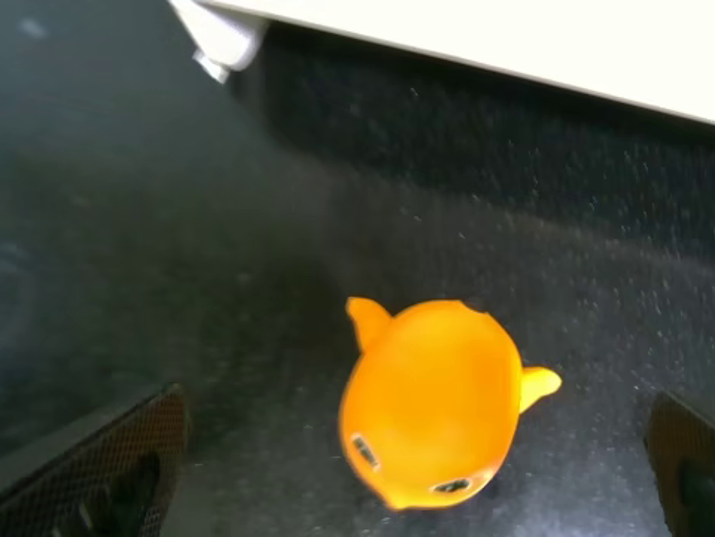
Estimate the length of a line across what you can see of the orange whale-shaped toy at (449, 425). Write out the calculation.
True size ≈ 6.7 cm
Edges: (447, 506), (453, 300)
Apparent size = √((453 - 447)² + (506 - 300)²) = 206 px
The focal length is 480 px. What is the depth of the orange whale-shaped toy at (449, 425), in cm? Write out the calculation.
Distance = focal length · true size / apparent size = 480 · 6.7 / 206 = 15.6 cm
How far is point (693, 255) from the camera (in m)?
0.291
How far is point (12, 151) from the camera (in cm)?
35.3
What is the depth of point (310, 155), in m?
0.332
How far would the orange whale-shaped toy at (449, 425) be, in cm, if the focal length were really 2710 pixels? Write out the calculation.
Distance = focal length · true size / apparent size = 2710 · 6.7 / 206 = 88.1 cm
